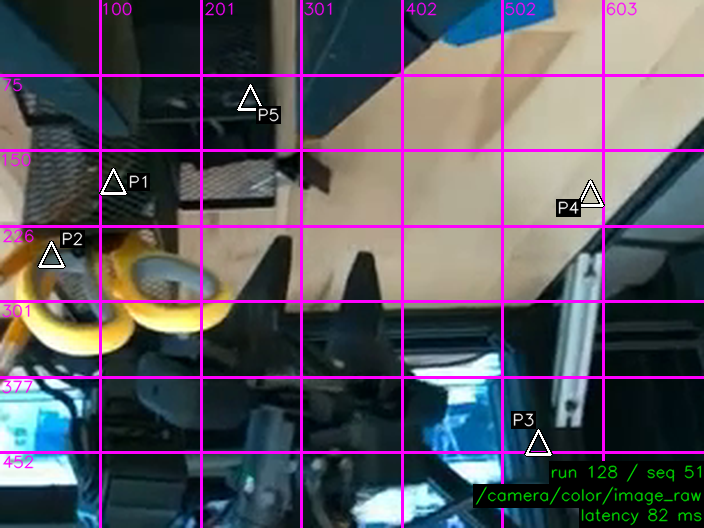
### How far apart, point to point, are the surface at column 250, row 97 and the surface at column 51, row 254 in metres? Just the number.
0.104

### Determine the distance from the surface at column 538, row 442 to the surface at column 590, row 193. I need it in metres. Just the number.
0.238

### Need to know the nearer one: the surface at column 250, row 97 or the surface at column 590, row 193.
surface at column 250, row 97

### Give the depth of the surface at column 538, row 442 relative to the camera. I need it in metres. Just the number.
0.639

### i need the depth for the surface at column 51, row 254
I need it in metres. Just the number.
0.266

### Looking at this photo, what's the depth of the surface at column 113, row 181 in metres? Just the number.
0.287

